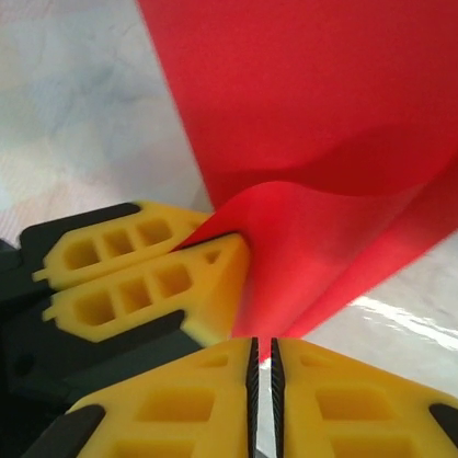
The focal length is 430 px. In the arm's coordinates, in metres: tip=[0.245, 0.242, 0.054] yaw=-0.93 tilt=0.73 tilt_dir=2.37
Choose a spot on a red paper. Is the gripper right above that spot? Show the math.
Red paper: at (322, 55)
Where the gripper would land: (355, 269)
Error right in the picture: about -0.018 m
Error up in the picture: about 0.052 m
Picture right, in the arm's axes = (cos(yaw), sin(yaw)) = (cos(-0.93), sin(-0.93)) = (0.598, -0.802)
Picture up, in the arm's axes = (-sin(yaw), cos(yaw)) = (0.802, 0.598)
Move = error right * picture right + error up * picture up = -0.018 * (0.598, -0.802) + 0.052 * (0.802, 0.598) = (0.031, 0.046) m
Target = tip + move = (0.245, 0.242) + (0.031, 0.046) = (0.276, 0.288) m
Distance to move = sqrt(0.031^2 + 0.046^2) = 0.055 m
Lined up (within 0.02 m)? 0.055 >= 0.02, so no
